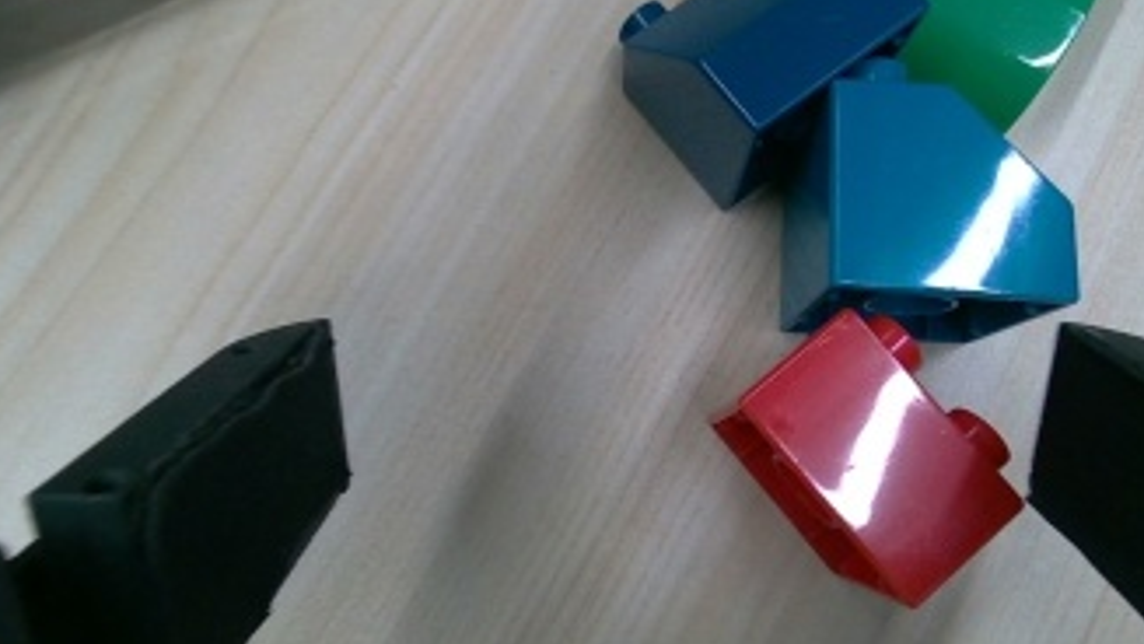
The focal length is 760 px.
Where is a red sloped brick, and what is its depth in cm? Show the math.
Pixel: (869, 460)
Edges: (785, 361), (968, 559)
Size in pixels = √((968 − 785)² + (559 − 361)²) = 270 px
True size ≈ 3.2 cm
Depth = focal length × true size ÷ size in pixels = 760 × 3.2 ÷ 270 = 9.0 cm
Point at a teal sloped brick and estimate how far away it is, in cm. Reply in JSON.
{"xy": [925, 211], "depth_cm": 9.8}
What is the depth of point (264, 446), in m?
0.074
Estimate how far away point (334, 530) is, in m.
0.121
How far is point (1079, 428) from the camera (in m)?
0.085
